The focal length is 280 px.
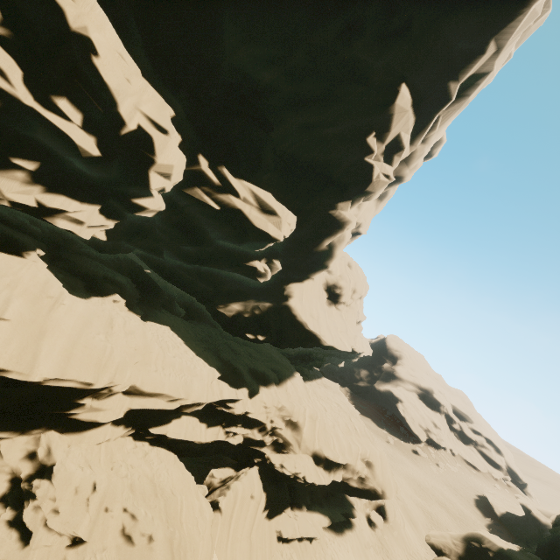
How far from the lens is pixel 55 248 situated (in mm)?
14594

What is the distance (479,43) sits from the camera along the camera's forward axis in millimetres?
16406

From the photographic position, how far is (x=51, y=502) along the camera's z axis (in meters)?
9.03

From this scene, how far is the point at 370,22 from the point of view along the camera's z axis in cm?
1398

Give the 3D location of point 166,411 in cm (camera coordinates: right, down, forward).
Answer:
(-589, 684, 1455)

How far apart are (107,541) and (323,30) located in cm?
2275

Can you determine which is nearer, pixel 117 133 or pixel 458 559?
pixel 117 133

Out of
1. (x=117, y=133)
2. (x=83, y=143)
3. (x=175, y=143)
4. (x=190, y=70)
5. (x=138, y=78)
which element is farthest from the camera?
(x=190, y=70)

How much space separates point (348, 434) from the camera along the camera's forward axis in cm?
2552

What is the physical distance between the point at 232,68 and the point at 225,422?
20.7 metres

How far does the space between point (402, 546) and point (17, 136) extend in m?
40.9

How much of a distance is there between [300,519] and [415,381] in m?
60.7

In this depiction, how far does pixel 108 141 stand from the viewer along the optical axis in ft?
31.5

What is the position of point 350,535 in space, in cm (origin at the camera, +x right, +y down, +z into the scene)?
(598, 2166, 2378)

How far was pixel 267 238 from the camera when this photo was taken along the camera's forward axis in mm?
15828

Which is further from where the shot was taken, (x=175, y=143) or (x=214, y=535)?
(x=214, y=535)

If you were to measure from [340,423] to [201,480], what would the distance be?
12716 millimetres

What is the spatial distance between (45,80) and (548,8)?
28361mm

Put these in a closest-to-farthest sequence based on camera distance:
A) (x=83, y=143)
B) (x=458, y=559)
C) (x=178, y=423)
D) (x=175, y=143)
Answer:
(x=83, y=143)
(x=175, y=143)
(x=178, y=423)
(x=458, y=559)

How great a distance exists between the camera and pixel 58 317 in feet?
34.1

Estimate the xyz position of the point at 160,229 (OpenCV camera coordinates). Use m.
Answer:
(-7.30, -3.07, 17.11)

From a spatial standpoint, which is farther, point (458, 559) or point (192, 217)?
point (458, 559)

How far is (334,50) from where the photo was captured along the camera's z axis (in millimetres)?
14359
